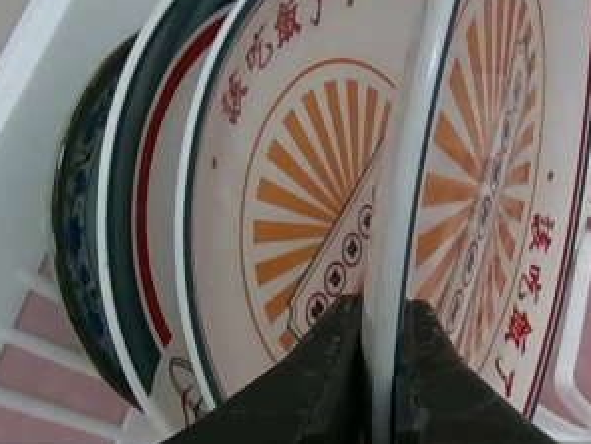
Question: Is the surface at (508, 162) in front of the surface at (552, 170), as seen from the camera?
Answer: Yes

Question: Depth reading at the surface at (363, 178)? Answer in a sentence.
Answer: The distance from the camera to the surface at (363, 178) is 258 millimeters.

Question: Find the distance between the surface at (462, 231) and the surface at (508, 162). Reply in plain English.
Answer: Straight-line distance, the surface at (462, 231) to the surface at (508, 162): 39 millimeters.

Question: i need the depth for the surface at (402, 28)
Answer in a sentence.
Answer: The depth of the surface at (402, 28) is 267 millimeters.

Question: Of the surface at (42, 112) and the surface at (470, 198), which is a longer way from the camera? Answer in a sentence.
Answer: Of the surface at (42, 112) and the surface at (470, 198), the one sitting further away is the surface at (42, 112).

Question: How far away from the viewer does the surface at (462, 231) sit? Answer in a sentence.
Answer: Looking through the camera, the surface at (462, 231) is about 173 millimeters away.

